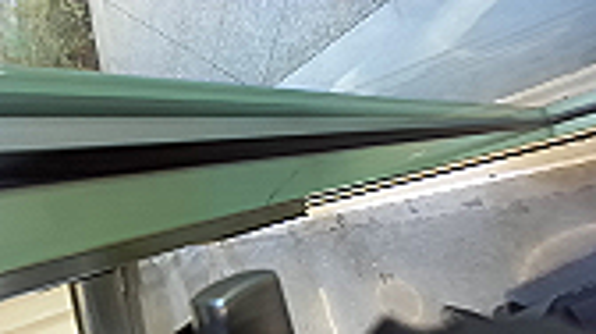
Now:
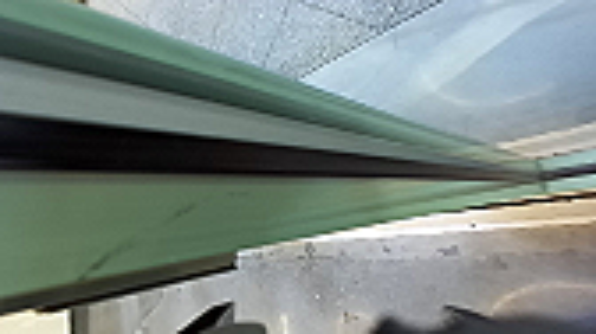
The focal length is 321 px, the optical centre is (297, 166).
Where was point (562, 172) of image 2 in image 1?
[565, 115]
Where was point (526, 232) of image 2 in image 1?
[544, 175]
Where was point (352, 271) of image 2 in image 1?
[383, 235]
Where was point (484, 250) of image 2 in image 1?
[505, 197]
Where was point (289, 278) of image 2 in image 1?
[325, 250]
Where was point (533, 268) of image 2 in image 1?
[554, 207]
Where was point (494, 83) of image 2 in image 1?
[500, 37]
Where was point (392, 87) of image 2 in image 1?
[400, 55]
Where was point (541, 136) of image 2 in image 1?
[550, 83]
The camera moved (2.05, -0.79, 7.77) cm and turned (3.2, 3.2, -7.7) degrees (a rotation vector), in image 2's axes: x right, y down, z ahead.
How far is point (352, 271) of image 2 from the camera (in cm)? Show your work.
In image 1: (383, 235)
Lens distortion: small
Corrected for the turn = (383, 235) rotated by (-3.2, -3.2, 7.7) degrees = (354, 263)
Disparity in y = 263 - 271 = -8 px, too small to triangulate
Estimated depth ~ 112.3 cm
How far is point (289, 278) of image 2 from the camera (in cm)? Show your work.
In image 1: (325, 250)
Lens distortion: small
Corrected for the turn = (325, 250) rotated by (-3.2, -3.2, 7.7) degrees = (294, 271)
Disparity in y = 271 - 278 = -7 px, too small to triangulate
Estimated depth ~ 133.2 cm
